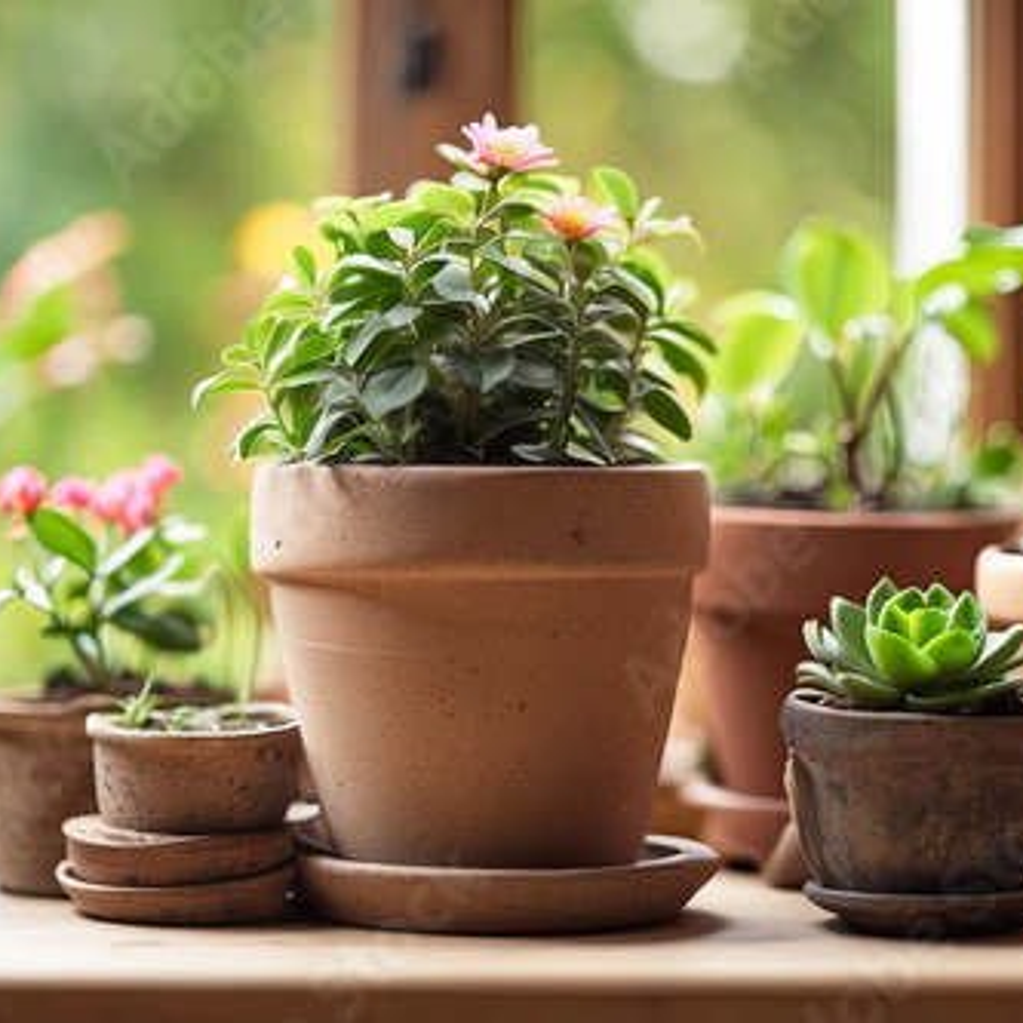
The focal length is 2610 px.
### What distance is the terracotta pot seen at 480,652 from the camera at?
Close to 0.851 meters.

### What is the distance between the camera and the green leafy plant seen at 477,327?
Close to 0.862 meters.

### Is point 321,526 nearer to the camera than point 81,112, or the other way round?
It looks like point 321,526 is nearer.

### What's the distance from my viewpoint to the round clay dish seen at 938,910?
Maybe 0.836 meters.

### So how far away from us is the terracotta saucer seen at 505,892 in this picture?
0.846 meters, roughly.

